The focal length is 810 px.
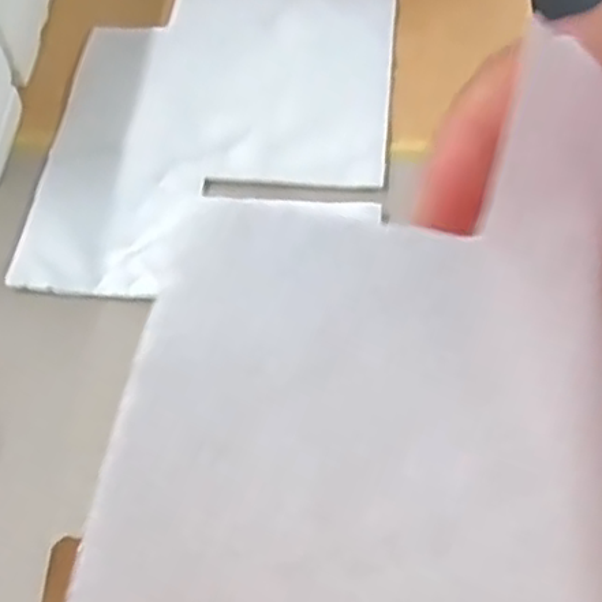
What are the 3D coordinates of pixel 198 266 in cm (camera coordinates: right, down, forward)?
(-1.6, -0.5, 12.3)

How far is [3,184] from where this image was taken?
16.49 inches

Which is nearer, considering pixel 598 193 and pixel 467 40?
pixel 598 193

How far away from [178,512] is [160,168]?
1.090 ft

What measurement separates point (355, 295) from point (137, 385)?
35 millimetres

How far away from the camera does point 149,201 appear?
0.407 metres

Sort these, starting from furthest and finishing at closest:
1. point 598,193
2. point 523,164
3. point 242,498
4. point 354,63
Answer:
point 354,63 > point 598,193 > point 523,164 > point 242,498

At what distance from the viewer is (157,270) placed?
0.388 meters

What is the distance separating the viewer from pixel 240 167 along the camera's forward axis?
1.359 feet

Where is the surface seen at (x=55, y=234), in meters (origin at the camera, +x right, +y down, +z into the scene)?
(-0.121, -0.033, 0.398)

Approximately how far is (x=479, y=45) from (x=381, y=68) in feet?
0.202

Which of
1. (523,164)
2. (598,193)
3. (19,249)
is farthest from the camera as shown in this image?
(19,249)

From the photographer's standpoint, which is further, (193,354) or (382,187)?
(382,187)

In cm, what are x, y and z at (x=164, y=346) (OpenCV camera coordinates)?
(-2.0, 0.7, 11.6)

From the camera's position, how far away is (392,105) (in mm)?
432

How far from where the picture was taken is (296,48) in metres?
0.449

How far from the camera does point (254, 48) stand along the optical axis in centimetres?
45.2

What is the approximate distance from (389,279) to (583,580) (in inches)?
2.00

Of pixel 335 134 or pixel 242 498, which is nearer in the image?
pixel 242 498

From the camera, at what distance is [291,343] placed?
11.9 centimetres

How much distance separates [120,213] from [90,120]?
0.222 ft

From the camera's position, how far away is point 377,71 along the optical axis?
1.450ft

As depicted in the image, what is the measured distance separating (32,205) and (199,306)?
31.9 centimetres
